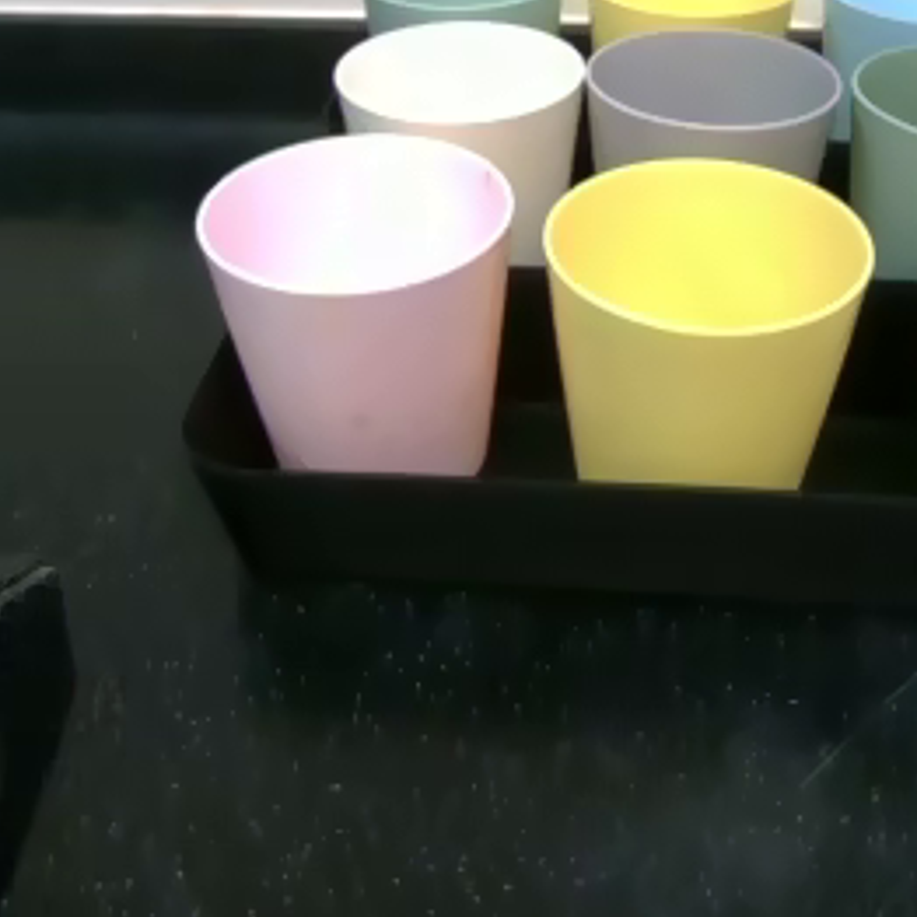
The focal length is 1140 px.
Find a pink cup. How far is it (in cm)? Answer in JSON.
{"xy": [358, 299], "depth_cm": 26.3}
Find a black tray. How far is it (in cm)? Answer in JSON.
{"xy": [680, 547], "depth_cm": 28.1}
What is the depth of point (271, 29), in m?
0.556
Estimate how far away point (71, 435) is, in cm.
35.3
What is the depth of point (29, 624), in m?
0.091
